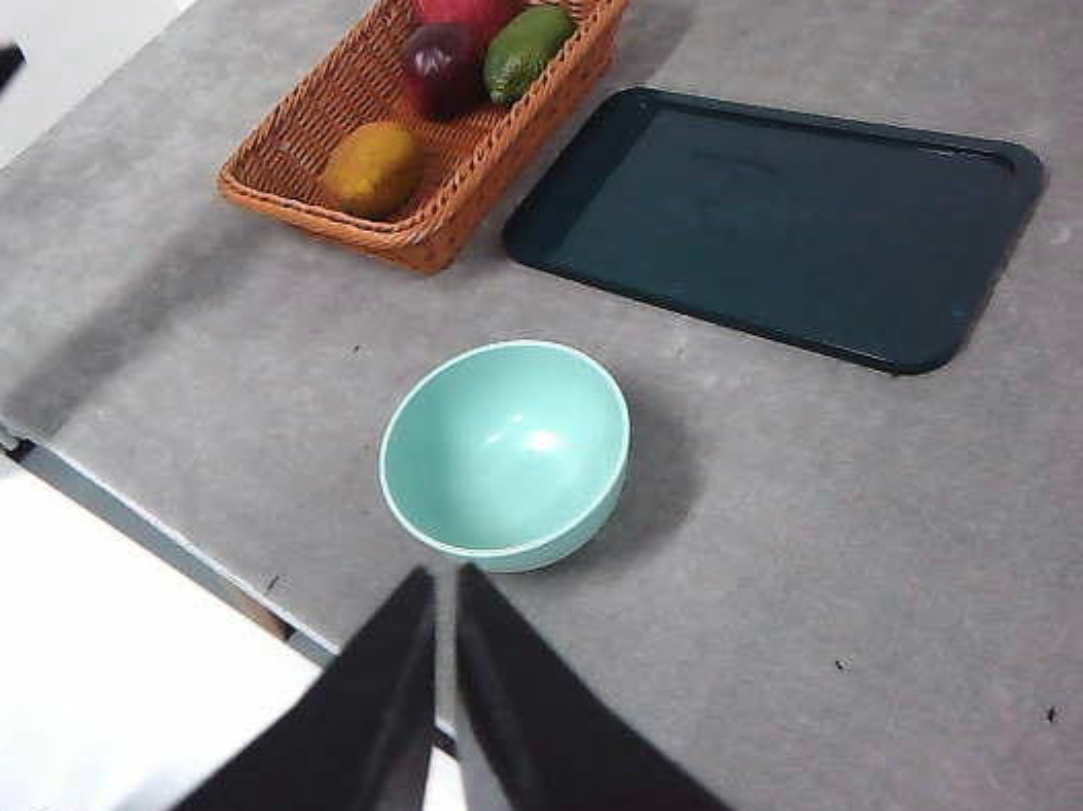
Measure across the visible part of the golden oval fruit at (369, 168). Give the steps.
Physical size ≈ 6.1 cm
Opposite edges: (332, 150), (413, 190)
Size in the image = √((413 − 332)² + (190 − 150)²) = 90 px
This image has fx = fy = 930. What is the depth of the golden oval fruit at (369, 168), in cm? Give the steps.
Depth = focal length × physical size / size in the image = 930 × 6.1 / 90 = 63.0 cm
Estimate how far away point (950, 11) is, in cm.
59.4
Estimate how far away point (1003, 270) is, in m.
0.465
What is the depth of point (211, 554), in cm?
51.3
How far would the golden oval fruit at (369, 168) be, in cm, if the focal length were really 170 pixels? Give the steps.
Depth = focal length × physical size / size in the image = 170 × 6.1 / 90 = 11.5 cm
